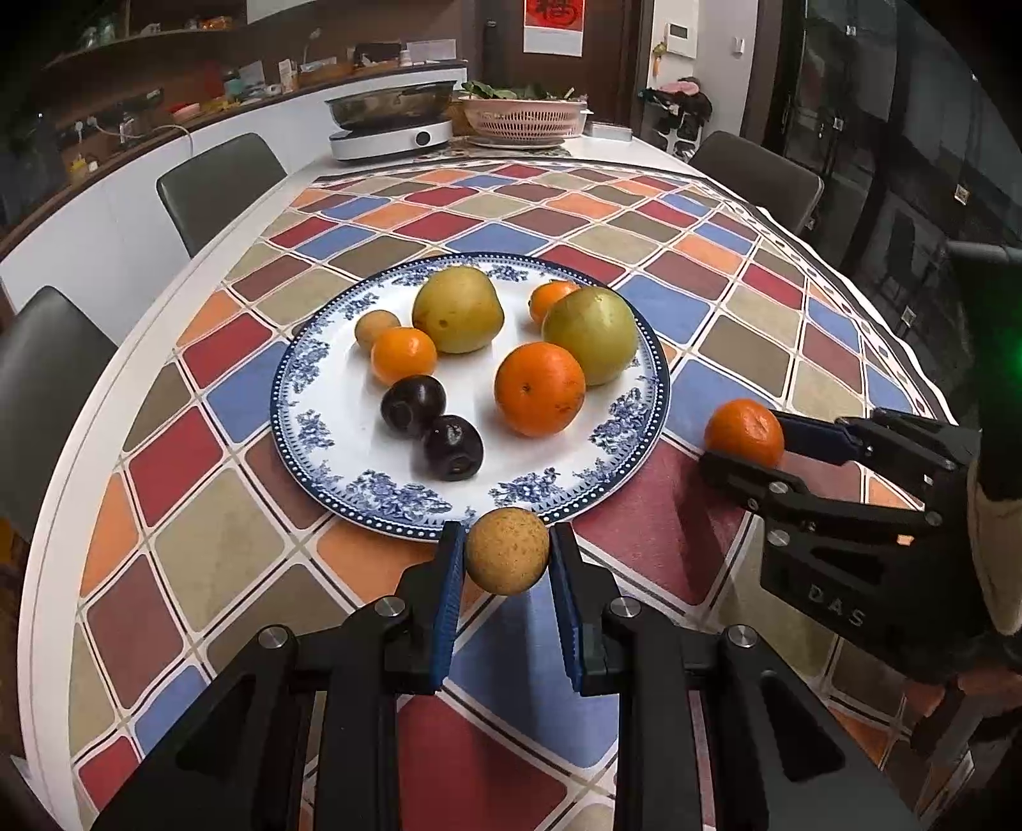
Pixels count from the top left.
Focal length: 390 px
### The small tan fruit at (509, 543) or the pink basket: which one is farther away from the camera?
pink basket

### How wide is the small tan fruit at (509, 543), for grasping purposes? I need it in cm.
2.4

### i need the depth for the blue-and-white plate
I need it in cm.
17.5

